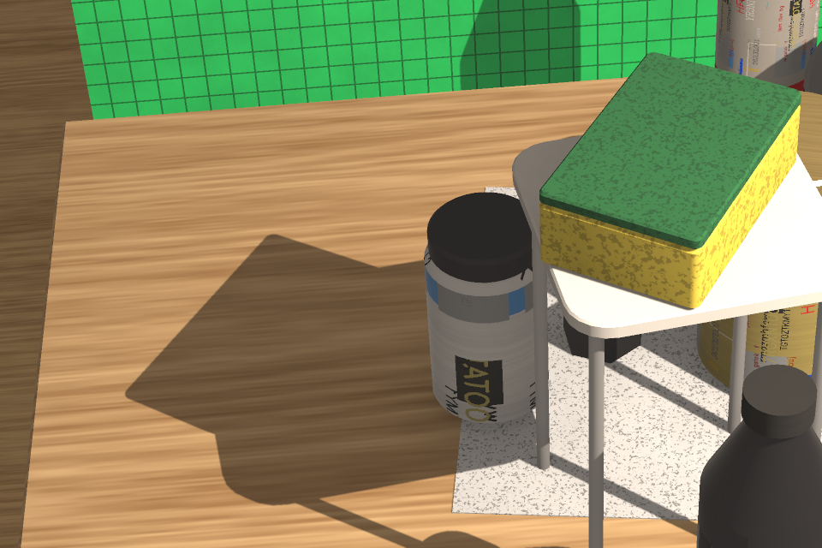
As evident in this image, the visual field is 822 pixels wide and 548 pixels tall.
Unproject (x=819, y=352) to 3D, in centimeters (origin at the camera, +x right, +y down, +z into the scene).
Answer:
(17.9, 3.4, 93.8)

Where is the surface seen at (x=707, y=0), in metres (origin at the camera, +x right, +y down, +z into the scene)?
(0.213, -0.197, 1.541)

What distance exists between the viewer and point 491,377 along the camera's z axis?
110.1 cm

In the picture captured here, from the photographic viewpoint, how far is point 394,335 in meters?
1.189

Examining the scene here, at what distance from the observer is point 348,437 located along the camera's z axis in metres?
1.131

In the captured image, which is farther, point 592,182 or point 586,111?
point 586,111

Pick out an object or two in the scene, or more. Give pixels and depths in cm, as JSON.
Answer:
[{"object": "jar", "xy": [481, 307], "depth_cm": 107.0}]

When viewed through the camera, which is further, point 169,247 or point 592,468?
point 169,247

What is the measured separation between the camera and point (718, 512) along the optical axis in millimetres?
896

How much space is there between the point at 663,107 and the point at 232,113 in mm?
475

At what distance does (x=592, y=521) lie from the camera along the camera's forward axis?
3.218 ft

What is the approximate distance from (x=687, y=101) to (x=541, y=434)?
224 mm

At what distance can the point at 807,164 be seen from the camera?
1.045 metres

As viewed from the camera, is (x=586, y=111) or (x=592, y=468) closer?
(x=592, y=468)

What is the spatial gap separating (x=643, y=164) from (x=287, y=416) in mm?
315

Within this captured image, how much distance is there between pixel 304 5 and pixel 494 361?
0.504 meters

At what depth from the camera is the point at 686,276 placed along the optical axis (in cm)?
88.2

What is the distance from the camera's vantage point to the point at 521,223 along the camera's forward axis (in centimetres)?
107.5
